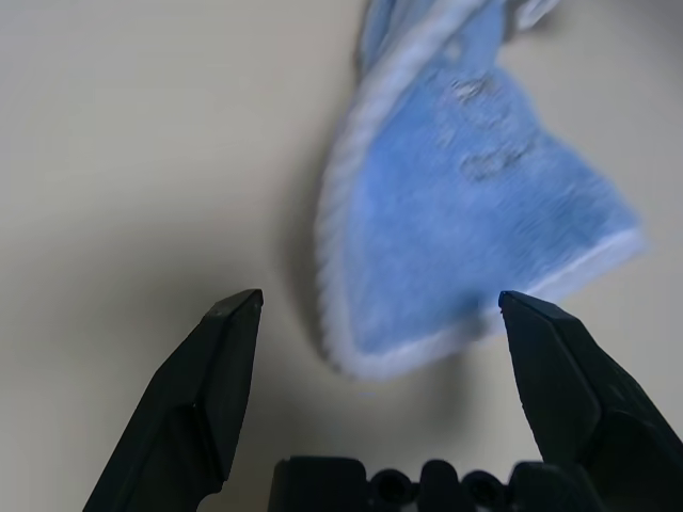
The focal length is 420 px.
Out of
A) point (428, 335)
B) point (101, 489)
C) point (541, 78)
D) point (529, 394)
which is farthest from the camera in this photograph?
point (541, 78)

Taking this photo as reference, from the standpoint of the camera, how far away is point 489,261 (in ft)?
0.49

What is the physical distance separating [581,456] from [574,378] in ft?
0.04

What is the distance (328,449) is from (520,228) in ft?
0.33

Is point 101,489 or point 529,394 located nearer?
point 101,489

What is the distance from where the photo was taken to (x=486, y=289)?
0.15 metres

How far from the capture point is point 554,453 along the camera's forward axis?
8.5 cm

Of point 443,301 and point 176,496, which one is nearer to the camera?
point 176,496

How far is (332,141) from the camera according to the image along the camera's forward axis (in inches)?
6.89

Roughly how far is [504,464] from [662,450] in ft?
0.29

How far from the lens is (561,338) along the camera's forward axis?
3.46 inches

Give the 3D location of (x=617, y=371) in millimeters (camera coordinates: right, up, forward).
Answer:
(52, -21, 79)

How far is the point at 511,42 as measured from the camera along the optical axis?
214 mm

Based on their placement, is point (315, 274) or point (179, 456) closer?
point (179, 456)

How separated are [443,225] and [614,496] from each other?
0.319 ft

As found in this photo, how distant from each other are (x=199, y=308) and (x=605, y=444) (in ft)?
0.38

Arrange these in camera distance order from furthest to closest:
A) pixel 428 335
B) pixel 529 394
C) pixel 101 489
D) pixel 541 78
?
pixel 541 78 > pixel 428 335 > pixel 529 394 > pixel 101 489

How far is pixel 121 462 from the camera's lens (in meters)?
0.06

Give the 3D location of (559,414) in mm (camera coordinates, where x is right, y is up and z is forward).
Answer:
(44, -31, 84)

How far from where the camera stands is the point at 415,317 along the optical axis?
0.472 ft

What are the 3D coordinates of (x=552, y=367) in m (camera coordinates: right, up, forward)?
(0.044, -0.023, 0.089)

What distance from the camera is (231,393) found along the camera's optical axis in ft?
0.30

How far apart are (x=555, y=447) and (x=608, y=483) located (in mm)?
12
